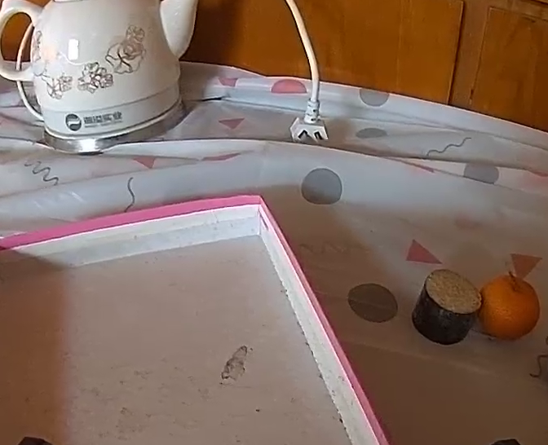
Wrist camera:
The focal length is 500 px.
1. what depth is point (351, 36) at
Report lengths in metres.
0.499 meters
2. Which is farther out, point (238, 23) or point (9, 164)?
point (238, 23)
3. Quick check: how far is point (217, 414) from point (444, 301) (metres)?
0.136 meters
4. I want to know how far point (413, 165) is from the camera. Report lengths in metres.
0.390 meters
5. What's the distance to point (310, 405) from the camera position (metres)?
0.227 meters
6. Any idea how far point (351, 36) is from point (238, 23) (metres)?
0.124 meters
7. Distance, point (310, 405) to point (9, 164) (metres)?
0.359 meters
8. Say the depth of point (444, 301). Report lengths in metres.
0.261 meters
